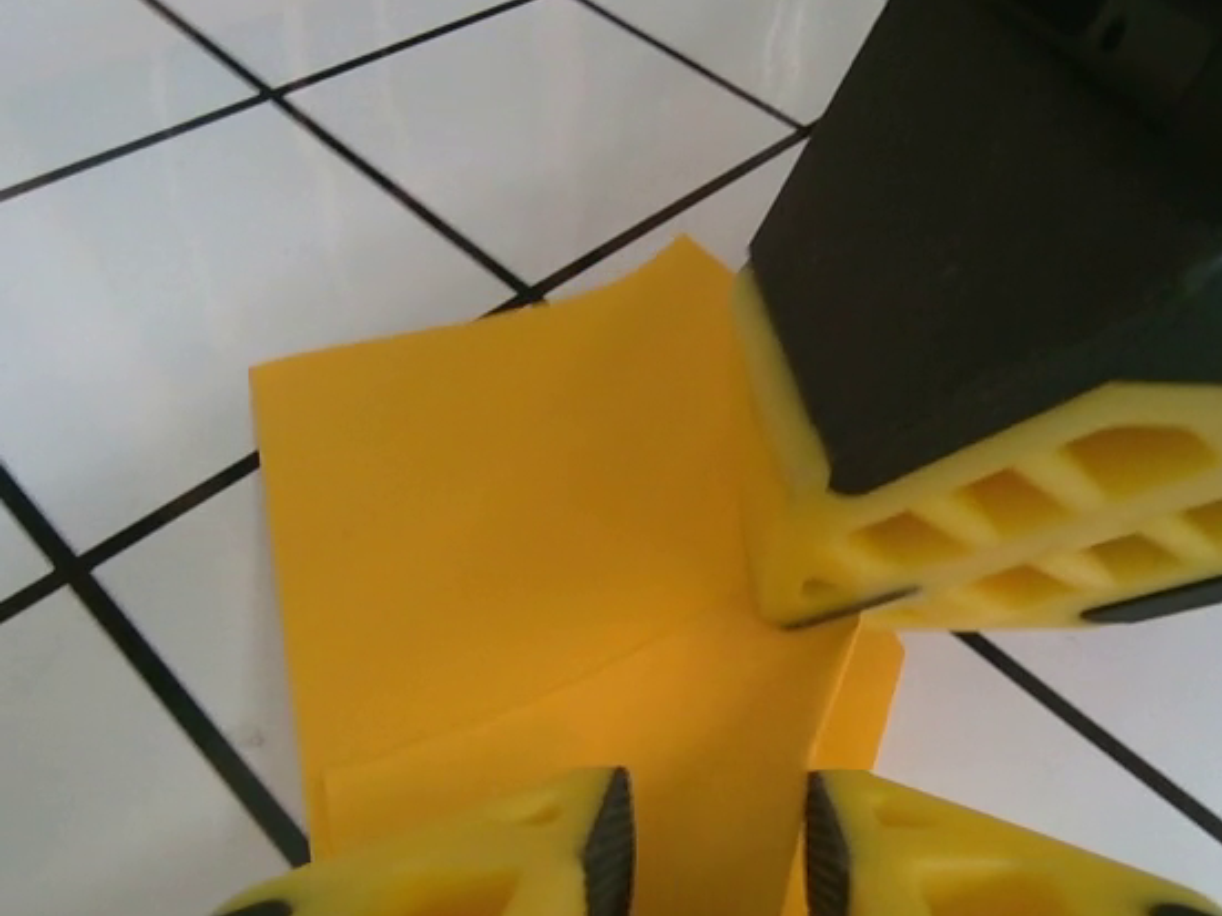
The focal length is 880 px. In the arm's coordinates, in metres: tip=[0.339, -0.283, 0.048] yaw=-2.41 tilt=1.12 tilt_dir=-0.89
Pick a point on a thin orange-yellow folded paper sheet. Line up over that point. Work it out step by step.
Thin orange-yellow folded paper sheet: at (500, 533)
Spot straight below the gripper: (689, 884)
Gap right in the image ≈ -0.034 m
Gap up in the image ≈ 0.058 m
Image right, in the arm's axes = (cos(yaw), sin(yaw)) = (cos(-2.41), sin(-2.41)) = (-0.744, -0.668)
Image up, in the arm's axes = (-sin(yaw), cos(yaw)) = (0.668, -0.744)
Move = gap right × image right + gap up × image up = -0.034 × (-0.744, -0.668) + 0.058 × (0.668, -0.744) = (0.064, -0.020) m
New position = tip + move = (0.339, -0.283) + (0.064, -0.020) = (0.403, -0.303) m
Distance to move = √(0.064² + (-0.020)²) = 0.067 m
Lined up before moving (within 0.02 m)? 0.067 ≥ 0.02, so no
